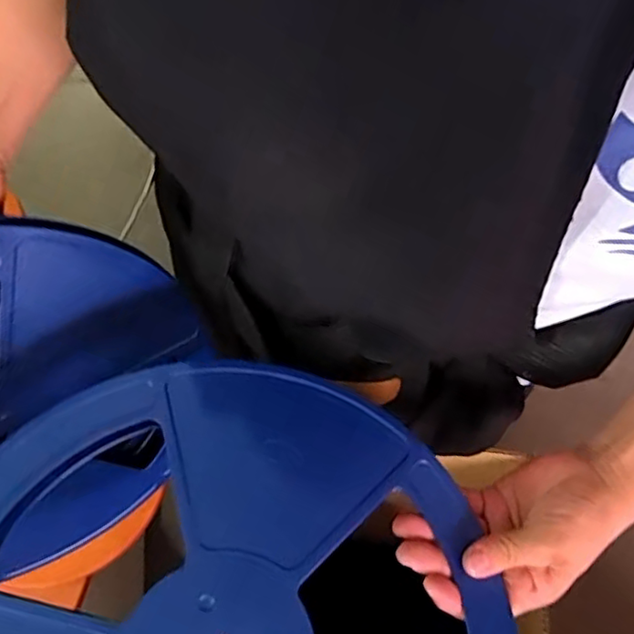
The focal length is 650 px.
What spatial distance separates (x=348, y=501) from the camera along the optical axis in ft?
1.151

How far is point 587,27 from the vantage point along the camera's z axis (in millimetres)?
197

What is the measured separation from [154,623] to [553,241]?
0.265 m

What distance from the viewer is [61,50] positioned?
1.361 ft

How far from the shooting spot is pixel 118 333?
0.462 m

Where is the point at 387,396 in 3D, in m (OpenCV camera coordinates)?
(0.050, 0.057, 0.432)

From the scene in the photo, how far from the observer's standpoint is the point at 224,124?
0.282 m

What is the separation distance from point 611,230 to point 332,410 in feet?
0.631

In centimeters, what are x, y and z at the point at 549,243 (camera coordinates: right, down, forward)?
(8.9, -2.6, 24.6)

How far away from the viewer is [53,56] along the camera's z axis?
41.3cm

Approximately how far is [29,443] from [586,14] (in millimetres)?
325

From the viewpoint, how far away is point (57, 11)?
0.407 m

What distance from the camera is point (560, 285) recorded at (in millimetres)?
262

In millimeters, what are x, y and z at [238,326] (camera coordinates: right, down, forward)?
(-55, 12, 495)

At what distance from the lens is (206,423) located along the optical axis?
371 millimetres
